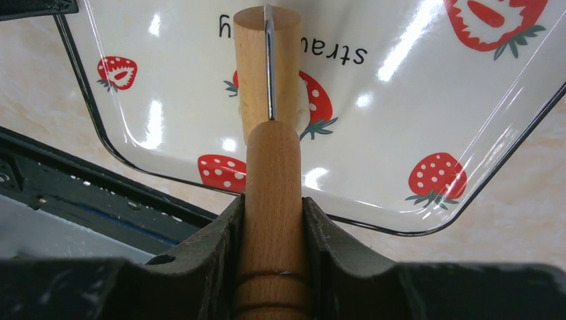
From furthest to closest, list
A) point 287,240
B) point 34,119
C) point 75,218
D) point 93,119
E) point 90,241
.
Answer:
point 90,241, point 75,218, point 34,119, point 93,119, point 287,240

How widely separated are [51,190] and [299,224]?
437mm

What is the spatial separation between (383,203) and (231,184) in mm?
157

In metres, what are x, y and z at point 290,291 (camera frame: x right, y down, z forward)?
(0.002, 0.043, 0.096)

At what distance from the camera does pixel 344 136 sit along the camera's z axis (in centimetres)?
24.8

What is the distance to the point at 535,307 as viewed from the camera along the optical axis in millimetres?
31

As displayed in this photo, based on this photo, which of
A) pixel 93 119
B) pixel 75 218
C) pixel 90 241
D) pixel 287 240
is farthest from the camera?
pixel 90 241

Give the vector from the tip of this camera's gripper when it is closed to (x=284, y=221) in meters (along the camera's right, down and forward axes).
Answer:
(0.005, 0.003, -0.036)

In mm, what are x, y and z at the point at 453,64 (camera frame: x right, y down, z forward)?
(116, -66, 194)

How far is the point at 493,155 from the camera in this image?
232 mm

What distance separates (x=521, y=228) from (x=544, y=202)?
3.8cm

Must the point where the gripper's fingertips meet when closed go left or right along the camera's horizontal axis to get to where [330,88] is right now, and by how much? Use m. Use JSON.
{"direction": "right", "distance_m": 0.040}

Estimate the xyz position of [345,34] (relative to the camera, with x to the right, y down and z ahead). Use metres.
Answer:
(0.042, -0.087, 0.195)

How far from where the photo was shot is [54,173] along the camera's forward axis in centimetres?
37.6

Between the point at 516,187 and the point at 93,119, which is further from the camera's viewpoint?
the point at 93,119

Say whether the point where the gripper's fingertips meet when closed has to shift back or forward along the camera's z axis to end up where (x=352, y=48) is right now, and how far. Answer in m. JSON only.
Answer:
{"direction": "forward", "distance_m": 0.051}

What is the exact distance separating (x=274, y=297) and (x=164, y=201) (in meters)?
0.319

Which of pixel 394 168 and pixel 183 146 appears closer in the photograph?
pixel 394 168

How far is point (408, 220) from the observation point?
29.5 centimetres

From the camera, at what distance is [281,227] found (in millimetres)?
111

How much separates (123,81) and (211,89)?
0.084m

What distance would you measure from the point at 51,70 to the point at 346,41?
0.897 ft

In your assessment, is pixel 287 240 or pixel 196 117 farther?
pixel 196 117

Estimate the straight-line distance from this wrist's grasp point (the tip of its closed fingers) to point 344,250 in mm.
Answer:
71

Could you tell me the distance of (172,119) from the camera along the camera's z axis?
0.273m

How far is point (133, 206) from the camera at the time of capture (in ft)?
1.272

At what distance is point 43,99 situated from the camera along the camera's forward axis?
0.298 meters
